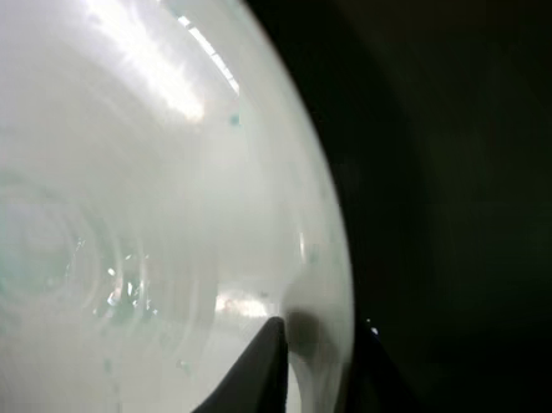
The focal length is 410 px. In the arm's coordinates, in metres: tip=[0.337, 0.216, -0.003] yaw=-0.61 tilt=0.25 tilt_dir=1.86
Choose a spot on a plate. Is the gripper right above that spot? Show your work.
Plate: at (132, 230)
Spot straight below the gripper: (314, 335)
Offset right in the picture ≈ -0.048 m
Offset up in the picture ≈ 0.021 m
Picture right, in the arm's axes = (cos(yaw), sin(yaw)) = (cos(-0.61), sin(-0.61)) = (0.820, -0.573)
Picture up, in the arm's axes = (-sin(yaw), cos(yaw)) = (0.573, 0.820)
Move = offset right * picture right + offset up * picture up = -0.048 * (0.820, -0.573) + 0.021 * (0.573, 0.820) = (-0.027, 0.045) m
New position = tip + move = (0.337, 0.216) + (-0.027, 0.045) = (0.310, 0.261) m
Length of the move = sqrt((-0.027)^2 + 0.045^2) = 0.052 m
Lined up (within 0.02 m)? 0.052 >= 0.02, so no
